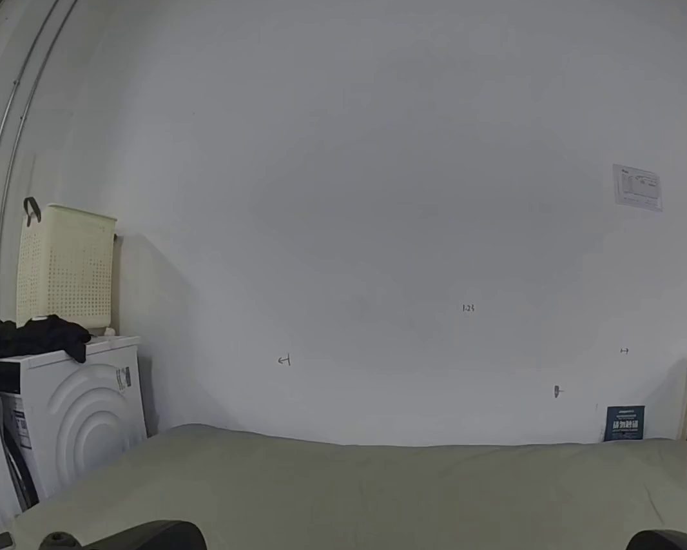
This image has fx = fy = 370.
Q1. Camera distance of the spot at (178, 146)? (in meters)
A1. 1.466

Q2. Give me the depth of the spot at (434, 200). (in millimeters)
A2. 1225

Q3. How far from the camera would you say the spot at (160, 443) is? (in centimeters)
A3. 106.0

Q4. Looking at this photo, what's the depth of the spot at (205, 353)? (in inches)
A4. 53.6

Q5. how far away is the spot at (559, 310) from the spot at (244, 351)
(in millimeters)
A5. 1143

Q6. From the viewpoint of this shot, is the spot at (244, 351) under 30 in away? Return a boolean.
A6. False

